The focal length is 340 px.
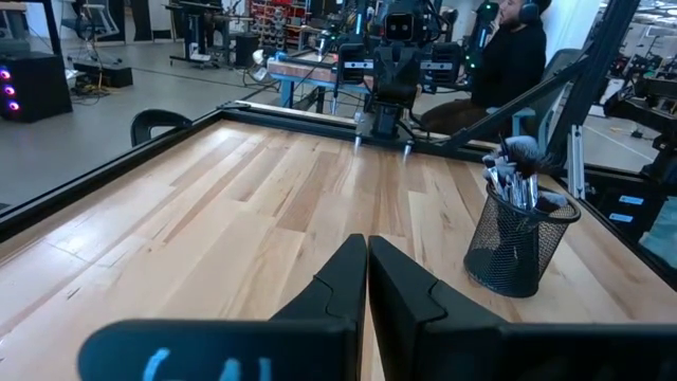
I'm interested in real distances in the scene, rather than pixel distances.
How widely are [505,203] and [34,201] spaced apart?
0.492 m

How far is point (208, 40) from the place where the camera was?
485.1cm

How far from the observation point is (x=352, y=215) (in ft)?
1.530

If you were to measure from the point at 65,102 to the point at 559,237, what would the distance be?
13.339 ft

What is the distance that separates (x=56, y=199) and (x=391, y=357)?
45.1cm

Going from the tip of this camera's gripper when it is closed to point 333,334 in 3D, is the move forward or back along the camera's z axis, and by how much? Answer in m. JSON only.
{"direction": "back", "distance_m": 0.075}

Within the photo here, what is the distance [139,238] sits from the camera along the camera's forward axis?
14.13 inches

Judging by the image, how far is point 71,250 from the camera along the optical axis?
0.330m

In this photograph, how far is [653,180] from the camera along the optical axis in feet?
2.375

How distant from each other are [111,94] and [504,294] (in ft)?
15.211

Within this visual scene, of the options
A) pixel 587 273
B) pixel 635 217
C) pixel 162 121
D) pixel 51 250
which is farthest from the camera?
pixel 635 217

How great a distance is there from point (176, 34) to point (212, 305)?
19.568 feet

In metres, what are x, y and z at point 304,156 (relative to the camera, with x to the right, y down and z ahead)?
(-0.068, -0.071, 0.638)

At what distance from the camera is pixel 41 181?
6.893 feet

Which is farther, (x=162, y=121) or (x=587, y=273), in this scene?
(x=162, y=121)

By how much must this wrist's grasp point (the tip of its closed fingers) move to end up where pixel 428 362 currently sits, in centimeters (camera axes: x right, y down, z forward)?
(0.5, 0.9, -5.2)

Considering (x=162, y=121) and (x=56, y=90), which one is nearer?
(x=162, y=121)

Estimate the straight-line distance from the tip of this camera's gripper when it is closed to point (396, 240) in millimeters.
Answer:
322

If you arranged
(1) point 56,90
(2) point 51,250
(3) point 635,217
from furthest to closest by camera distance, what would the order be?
1. (1) point 56,90
2. (3) point 635,217
3. (2) point 51,250

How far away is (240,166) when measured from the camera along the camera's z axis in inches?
21.88

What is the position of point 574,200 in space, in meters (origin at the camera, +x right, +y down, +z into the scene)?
(0.430, 0.011, 0.624)

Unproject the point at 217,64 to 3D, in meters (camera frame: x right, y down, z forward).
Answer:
(-1.840, -1.945, 5.093)

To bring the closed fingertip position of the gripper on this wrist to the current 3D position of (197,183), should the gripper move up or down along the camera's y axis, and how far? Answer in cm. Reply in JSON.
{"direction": "up", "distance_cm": 3.4}

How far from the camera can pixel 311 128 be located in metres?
0.761

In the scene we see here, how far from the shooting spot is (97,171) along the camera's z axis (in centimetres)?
44.4

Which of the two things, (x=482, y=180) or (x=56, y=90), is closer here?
(x=482, y=180)

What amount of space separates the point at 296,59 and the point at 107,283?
6.150ft
